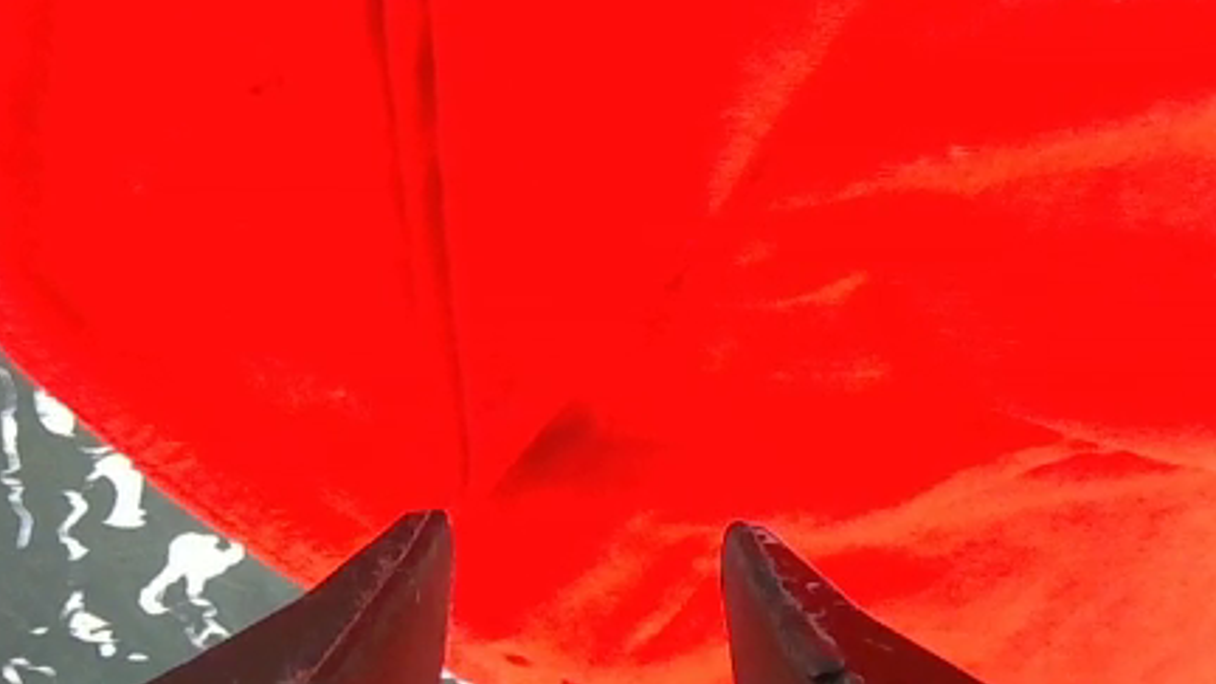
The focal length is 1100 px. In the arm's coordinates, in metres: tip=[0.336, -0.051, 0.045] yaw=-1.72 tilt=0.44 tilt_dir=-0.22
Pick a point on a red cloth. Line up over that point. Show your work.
Red cloth: pixel (930, 150)
Where the gripper would land: (583, 452)
Error right in the picture ≈ 0.049 m
Error up in the picture ≈ 0.049 m
Picture right, in the arm's axes = (cos(yaw), sin(yaw)) = (cos(-1.72), sin(-1.72)) = (-0.149, -0.989)
Picture up, in the arm's axes = (-sin(yaw), cos(yaw)) = (0.989, -0.149)
Move = error right * picture right + error up * picture up = 0.049 * (-0.149, -0.989) + 0.049 * (0.989, -0.149) = (0.041, -0.056) m
New position = tip + move = (0.336, -0.051) + (0.041, -0.056) = (0.377, -0.107) m
Length of the move = sqrt(0.041^2 + (-0.056)^2) = 0.069 m
Lined up before the move (within 0.02 m)? 0.069 >= 0.02, so no
